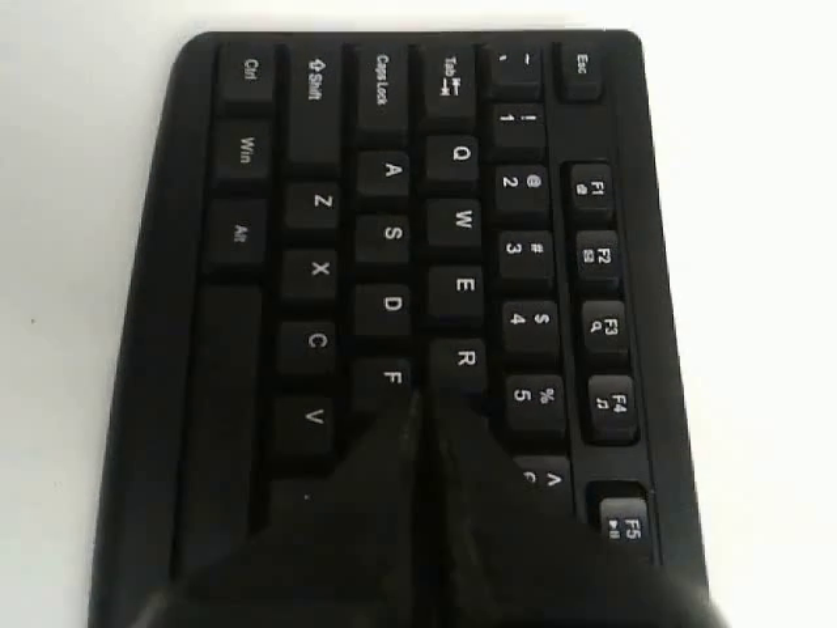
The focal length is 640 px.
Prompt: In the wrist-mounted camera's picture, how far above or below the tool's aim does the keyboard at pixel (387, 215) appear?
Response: 0.031 meters up

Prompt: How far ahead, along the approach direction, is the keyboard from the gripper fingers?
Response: 0.069 meters

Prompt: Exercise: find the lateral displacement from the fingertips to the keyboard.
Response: 0.009 meters to the left

